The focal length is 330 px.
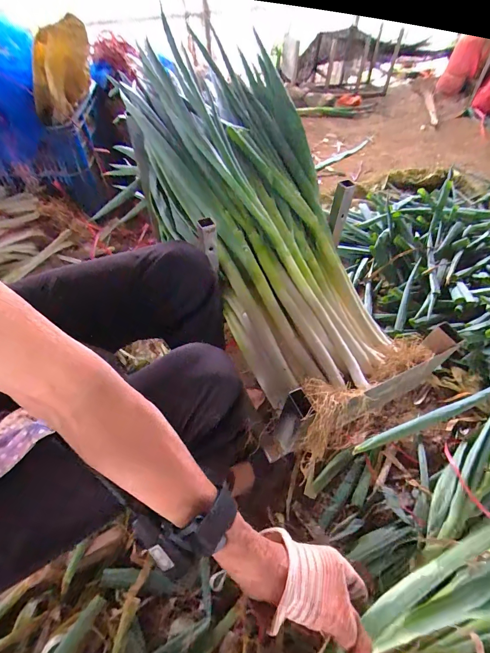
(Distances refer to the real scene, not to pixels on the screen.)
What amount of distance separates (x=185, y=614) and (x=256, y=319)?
0.502 meters

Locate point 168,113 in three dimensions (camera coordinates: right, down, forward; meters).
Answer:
(-0.147, -0.409, 0.625)

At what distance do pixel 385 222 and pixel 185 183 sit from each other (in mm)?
762

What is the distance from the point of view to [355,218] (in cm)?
120.5

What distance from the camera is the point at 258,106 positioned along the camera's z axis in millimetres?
746

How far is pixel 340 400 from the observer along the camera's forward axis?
0.425 metres

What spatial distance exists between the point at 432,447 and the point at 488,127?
1790mm

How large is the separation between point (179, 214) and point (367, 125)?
168.5 cm

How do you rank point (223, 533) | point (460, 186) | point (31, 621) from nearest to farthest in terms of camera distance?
point (223, 533) → point (31, 621) → point (460, 186)

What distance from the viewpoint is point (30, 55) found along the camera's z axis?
0.861 m

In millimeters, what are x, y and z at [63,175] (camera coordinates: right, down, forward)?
(-547, -456, 984)

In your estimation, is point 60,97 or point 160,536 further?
point 60,97

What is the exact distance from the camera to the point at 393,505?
0.623m

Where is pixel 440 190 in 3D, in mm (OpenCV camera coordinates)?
(634, -442, 1059)

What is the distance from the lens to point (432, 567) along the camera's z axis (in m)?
0.335

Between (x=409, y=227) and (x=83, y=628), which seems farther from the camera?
(x=409, y=227)

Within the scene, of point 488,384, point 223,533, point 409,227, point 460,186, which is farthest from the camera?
point 460,186

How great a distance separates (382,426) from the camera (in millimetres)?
749

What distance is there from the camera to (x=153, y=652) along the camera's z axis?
0.499 m

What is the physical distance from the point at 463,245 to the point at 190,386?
3.250 ft

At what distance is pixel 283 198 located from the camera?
2.191 ft

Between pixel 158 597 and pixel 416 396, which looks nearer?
pixel 158 597

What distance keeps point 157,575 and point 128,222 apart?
1.020m
